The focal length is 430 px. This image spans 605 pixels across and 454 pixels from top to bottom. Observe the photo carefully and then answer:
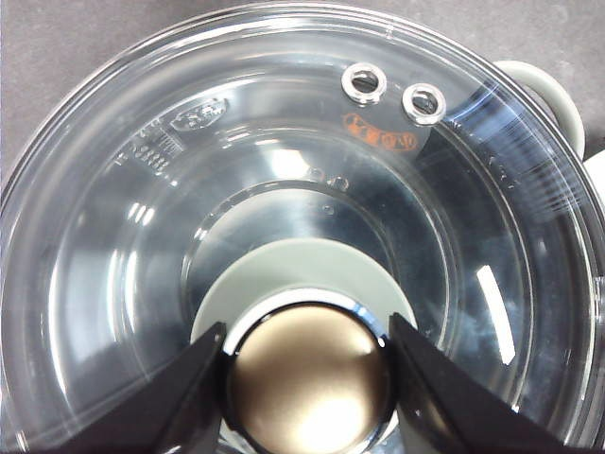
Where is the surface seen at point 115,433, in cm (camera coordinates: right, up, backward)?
(-3.3, -3.4, -7.2)

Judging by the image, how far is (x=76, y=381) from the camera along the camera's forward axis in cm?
18.6

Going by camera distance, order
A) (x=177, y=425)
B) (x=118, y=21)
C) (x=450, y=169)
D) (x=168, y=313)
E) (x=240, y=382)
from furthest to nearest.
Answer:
1. (x=118, y=21)
2. (x=168, y=313)
3. (x=450, y=169)
4. (x=240, y=382)
5. (x=177, y=425)

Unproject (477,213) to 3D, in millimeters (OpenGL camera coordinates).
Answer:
(80, 6, -211)

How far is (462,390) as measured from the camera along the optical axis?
85 millimetres

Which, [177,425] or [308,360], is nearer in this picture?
[177,425]

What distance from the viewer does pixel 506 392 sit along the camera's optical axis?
200mm

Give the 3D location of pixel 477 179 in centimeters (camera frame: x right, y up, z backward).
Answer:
(7.3, 2.1, -19.4)

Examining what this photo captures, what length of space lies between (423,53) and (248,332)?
119 mm

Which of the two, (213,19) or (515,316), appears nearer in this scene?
(213,19)

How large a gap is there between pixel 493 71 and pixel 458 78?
0.015 metres

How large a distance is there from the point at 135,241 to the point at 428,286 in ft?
0.571

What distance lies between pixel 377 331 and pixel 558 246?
0.117 meters

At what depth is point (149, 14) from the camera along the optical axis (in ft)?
1.010

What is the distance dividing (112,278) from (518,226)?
19.9cm

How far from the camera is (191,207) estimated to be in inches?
9.92

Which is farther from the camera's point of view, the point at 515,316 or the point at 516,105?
the point at 515,316

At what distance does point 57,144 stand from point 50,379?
0.094 metres

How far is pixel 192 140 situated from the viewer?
200 mm

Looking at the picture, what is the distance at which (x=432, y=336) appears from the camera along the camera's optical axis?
266 mm

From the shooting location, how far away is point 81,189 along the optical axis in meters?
0.178

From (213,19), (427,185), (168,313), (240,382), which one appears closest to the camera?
(240,382)

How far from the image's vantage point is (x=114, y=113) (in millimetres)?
166
